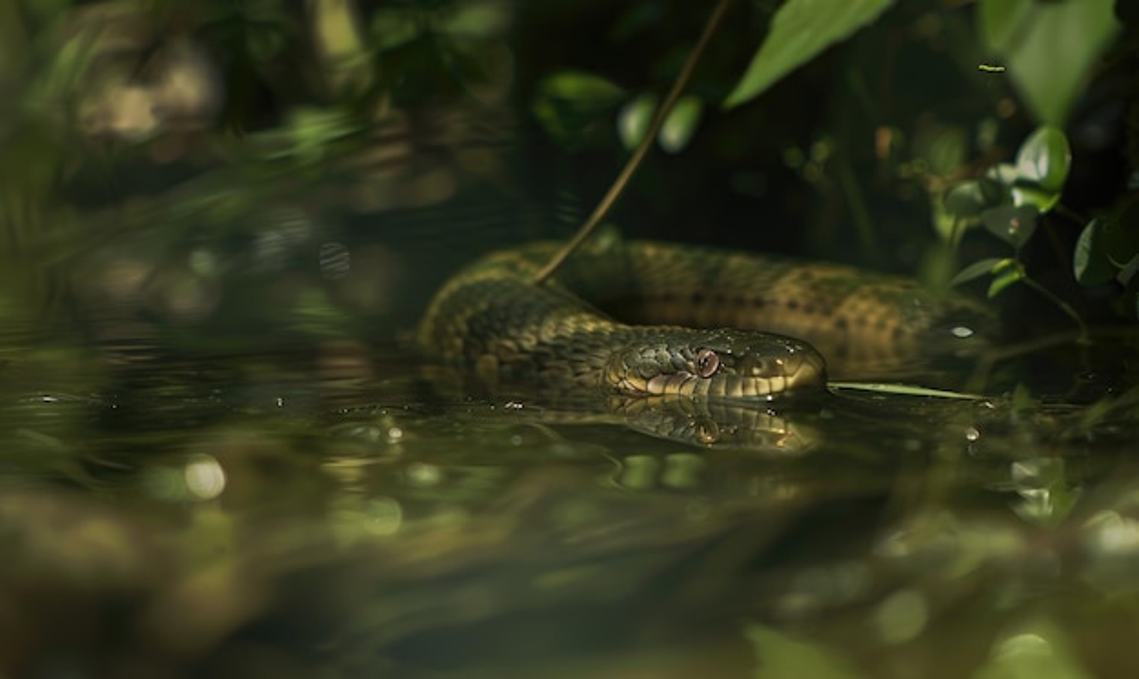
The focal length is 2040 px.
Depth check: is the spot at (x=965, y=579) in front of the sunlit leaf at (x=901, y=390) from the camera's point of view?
Yes.
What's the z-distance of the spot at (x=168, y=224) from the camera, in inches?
Maybe 20.2 inches.
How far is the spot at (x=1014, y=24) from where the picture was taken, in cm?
I'd say 23.5 centimetres.
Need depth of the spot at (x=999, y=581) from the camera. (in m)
The camera is 0.256 metres from the spot at (x=999, y=581).
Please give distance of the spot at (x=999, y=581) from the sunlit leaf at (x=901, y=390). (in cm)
Around 9.3 centimetres.
